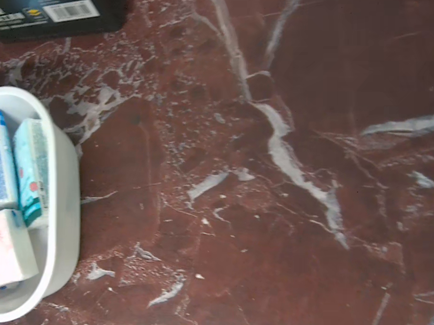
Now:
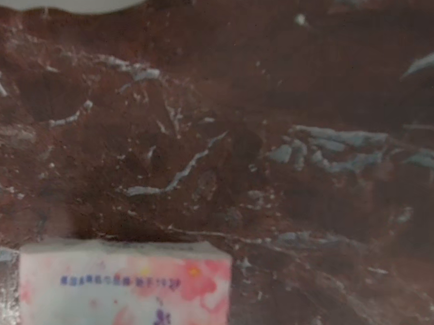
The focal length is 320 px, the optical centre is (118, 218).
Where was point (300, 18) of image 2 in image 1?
[110, 289]
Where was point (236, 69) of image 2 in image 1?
[92, 306]
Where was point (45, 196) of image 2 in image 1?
out of view
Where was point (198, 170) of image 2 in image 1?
out of view
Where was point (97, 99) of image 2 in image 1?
[49, 318]
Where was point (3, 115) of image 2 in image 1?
[20, 324]
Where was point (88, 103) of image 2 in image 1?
[46, 320]
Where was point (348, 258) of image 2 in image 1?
out of view
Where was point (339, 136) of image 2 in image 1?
out of view
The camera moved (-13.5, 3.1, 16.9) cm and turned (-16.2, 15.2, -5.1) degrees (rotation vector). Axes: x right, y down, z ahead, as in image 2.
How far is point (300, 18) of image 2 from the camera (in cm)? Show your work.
Same point in image 1: (110, 289)
Lens distortion: small, but non-square pixels can throw off triangulation
Depth ≈ 9.6 cm
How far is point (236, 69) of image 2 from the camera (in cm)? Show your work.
Same point in image 1: (92, 306)
Lens distortion: small, but non-square pixels can throw off triangulation
Depth ≈ 10.0 cm
